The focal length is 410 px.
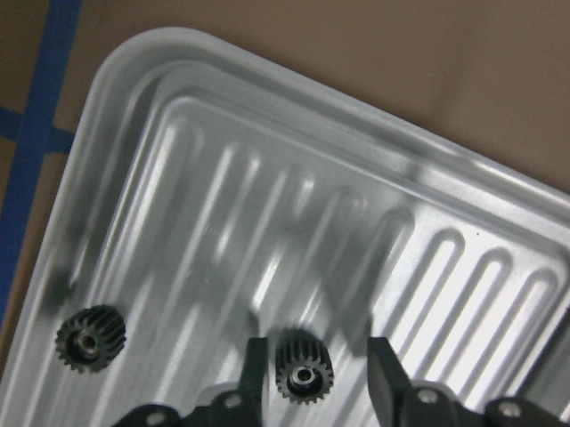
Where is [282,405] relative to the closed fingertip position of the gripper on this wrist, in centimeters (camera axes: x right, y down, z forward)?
(-1.3, 1.9, 0.6)

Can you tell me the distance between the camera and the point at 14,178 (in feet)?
0.48

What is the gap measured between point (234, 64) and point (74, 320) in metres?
0.10

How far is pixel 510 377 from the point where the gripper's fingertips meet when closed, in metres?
0.08

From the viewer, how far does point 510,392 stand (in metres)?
0.17

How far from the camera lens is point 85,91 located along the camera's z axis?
141 mm

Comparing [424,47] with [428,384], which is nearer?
[424,47]

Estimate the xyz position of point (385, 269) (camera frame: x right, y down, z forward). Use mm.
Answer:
(37, 21, 154)

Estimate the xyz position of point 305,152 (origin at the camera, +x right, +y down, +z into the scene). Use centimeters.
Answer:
(0.7, -2.1, 14.4)

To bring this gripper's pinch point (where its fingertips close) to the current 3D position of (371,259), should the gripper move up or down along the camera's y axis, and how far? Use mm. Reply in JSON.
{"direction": "up", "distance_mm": 41}

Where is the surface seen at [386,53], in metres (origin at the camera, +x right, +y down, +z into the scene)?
(0.034, -0.054, 0.139)

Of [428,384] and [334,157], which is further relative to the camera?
[428,384]

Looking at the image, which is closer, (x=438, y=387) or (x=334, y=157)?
(x=334, y=157)

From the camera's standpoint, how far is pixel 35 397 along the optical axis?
0.16m

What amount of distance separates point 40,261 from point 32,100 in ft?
0.19

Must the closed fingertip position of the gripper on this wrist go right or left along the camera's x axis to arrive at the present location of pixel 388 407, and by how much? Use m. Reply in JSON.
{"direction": "right", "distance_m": 0.018}

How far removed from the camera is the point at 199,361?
0.16m

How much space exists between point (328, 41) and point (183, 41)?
0.155 ft

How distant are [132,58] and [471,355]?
0.538 feet

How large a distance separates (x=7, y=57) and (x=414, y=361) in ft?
0.60

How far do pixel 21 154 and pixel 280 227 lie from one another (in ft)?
0.31

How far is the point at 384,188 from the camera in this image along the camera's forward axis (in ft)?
0.48

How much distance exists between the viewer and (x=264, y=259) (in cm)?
15.2

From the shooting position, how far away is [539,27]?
5.45 inches

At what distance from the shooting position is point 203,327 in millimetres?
158
